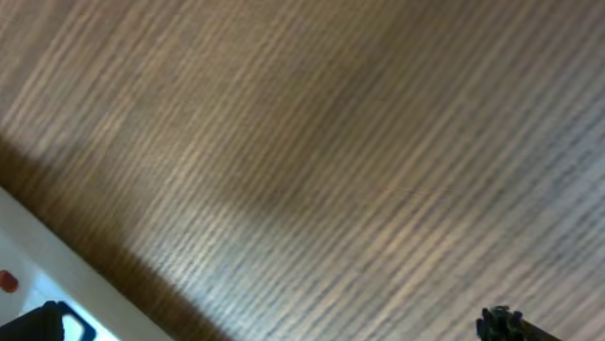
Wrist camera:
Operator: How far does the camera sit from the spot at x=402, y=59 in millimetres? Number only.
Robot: 121
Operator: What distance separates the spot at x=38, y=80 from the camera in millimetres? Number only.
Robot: 137
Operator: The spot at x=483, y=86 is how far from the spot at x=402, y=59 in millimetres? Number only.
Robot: 22
